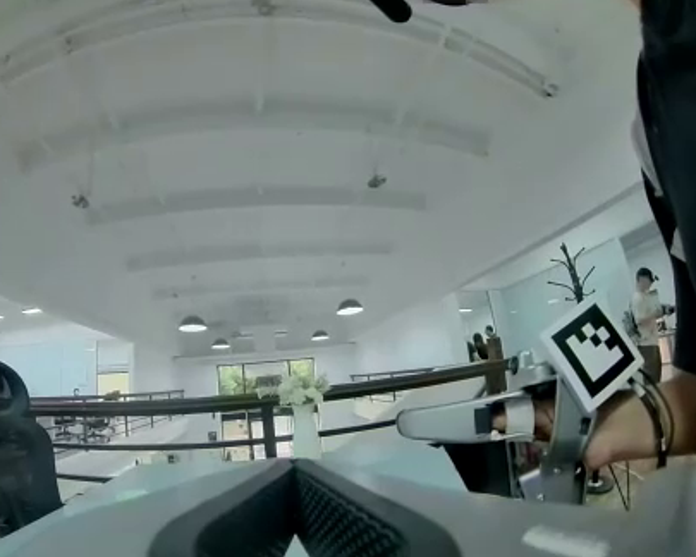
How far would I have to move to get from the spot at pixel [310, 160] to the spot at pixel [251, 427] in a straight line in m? about 7.24 m
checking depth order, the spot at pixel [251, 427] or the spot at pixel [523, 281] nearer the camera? the spot at pixel [523, 281]
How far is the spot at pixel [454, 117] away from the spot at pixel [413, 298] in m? about 3.25 m
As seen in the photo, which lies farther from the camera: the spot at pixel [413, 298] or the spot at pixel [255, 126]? the spot at pixel [413, 298]
